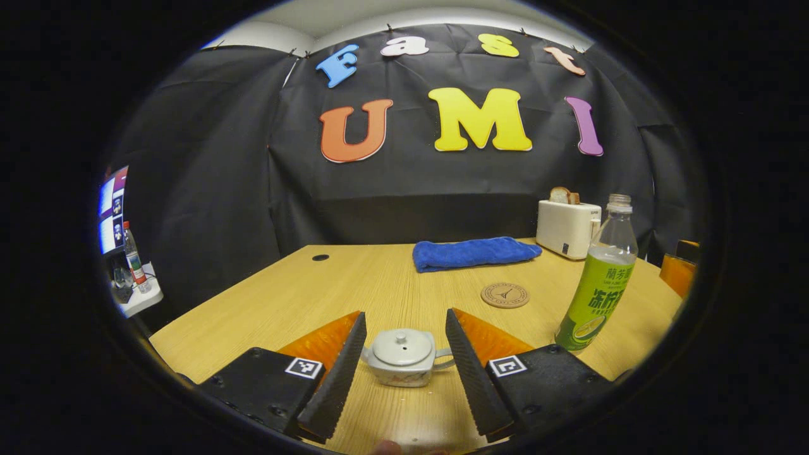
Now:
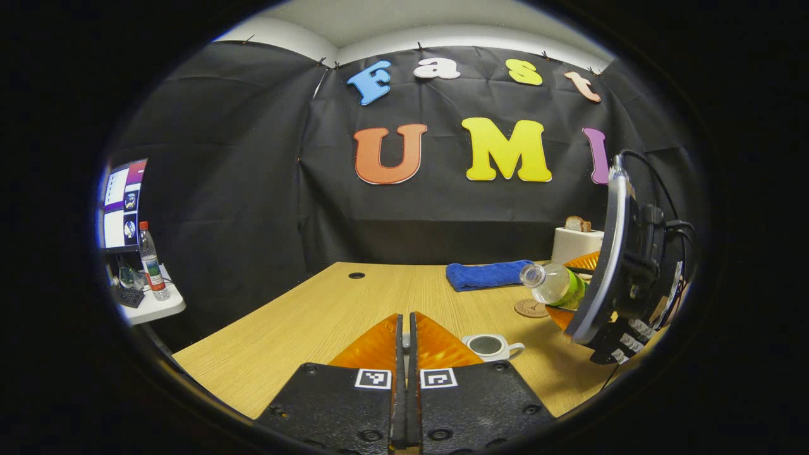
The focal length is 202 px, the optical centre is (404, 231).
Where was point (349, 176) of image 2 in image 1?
[315, 157]
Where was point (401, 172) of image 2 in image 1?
[366, 148]
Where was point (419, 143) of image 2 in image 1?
[384, 117]
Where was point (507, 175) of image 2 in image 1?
[480, 145]
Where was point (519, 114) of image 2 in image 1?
[493, 83]
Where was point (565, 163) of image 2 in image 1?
[547, 132]
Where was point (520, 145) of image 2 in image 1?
[494, 113]
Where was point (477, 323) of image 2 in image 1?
[429, 311]
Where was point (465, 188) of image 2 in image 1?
[435, 160]
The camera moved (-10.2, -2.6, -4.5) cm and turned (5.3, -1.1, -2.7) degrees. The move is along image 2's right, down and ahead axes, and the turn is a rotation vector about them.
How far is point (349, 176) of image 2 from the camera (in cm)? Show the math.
Same point in image 1: (315, 157)
Lens distortion: too large to triangulate
Estimated depth ≈ 80.1 cm
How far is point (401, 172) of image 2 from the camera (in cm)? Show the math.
Same point in image 1: (366, 148)
Lens distortion: too large to triangulate
Estimated depth ≈ 75.9 cm
